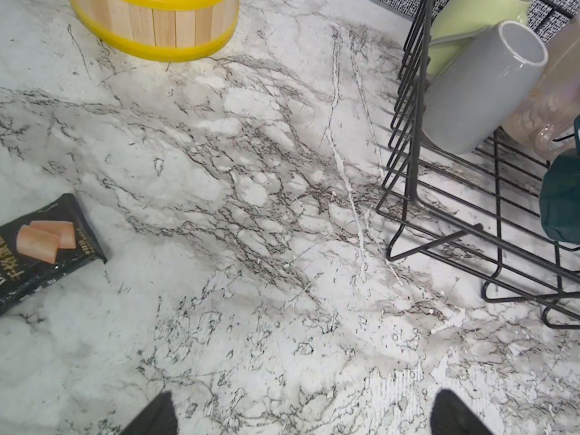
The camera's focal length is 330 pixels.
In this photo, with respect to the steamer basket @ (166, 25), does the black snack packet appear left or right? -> left
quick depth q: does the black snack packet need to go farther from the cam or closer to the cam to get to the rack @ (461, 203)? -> farther
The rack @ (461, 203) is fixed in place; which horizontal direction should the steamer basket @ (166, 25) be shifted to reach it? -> right
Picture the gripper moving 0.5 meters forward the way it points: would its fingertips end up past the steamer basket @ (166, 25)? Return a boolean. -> true
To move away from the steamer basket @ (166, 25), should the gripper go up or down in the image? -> down
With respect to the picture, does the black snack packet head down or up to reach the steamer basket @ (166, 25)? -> up
